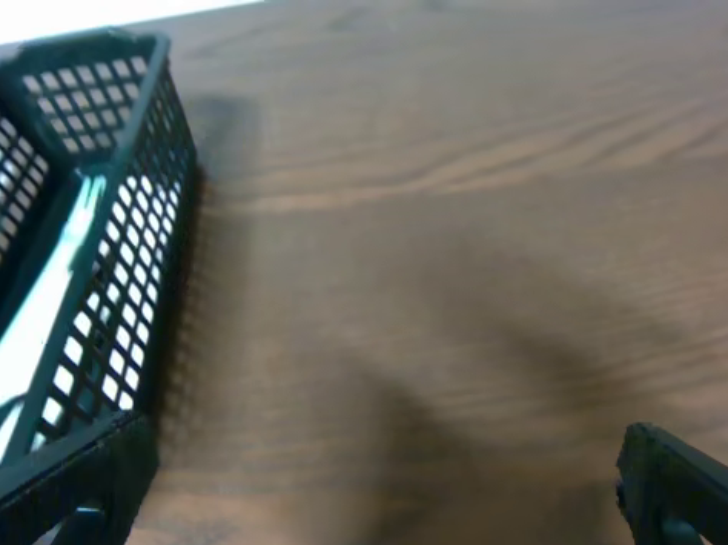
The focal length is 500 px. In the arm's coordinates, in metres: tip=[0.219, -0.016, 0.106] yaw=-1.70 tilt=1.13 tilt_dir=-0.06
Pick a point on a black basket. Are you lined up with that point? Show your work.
Black basket: at (65, 115)
Where the gripper would land if lowered straight down: below the picture
Gap right in the picture ≈ -0.230 m
Gap up in the picture ≈ 0.265 m
Picture right, in the arm's axes = (cos(yaw), sin(yaw)) = (cos(-1.70), sin(-1.70)) = (-0.129, -0.992)
Picture up, in the arm's axes = (-sin(yaw), cos(yaw)) = (0.992, -0.129)
Move = gap right × picture right + gap up × picture up = -0.230 × (-0.129, -0.992) + 0.265 × (0.992, -0.129) = (0.293, 0.194) m
Target = tip + move = (0.219, -0.016) + (0.293, 0.194) = (0.512, 0.178) m
Length of the move = √(0.293² + 0.194²) = 0.351 m
Lined up (within 0.02 m)? 0.351 ≥ 0.02, so no
